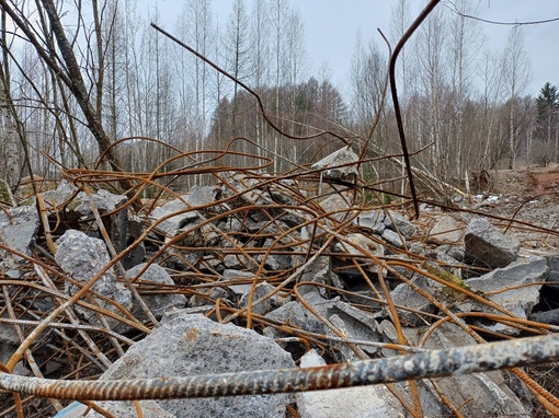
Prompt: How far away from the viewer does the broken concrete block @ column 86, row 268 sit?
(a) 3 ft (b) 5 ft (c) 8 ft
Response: b

